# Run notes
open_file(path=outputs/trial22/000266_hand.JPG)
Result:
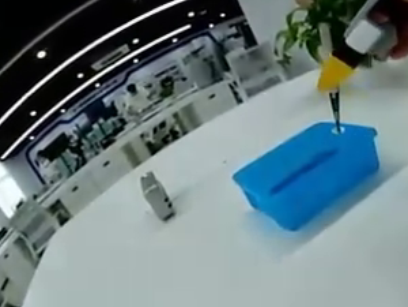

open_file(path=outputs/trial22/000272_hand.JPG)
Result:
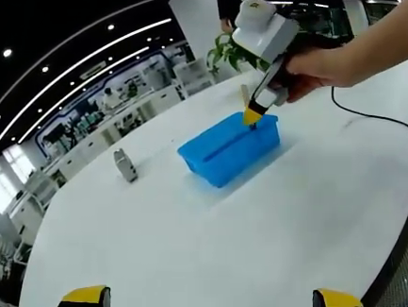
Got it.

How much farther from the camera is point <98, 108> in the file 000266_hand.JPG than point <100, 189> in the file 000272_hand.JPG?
4.75 m

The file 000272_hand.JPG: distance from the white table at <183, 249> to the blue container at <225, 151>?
0.15 m

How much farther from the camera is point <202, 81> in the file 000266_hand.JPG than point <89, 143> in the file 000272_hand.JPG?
1.12 m

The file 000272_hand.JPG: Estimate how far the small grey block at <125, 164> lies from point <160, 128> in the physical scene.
0.38 m

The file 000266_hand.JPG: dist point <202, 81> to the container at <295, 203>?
3.32 m

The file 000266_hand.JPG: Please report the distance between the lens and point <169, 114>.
2.97 m

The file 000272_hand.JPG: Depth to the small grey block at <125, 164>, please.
0.47 m

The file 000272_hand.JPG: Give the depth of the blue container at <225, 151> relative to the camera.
0.30 m

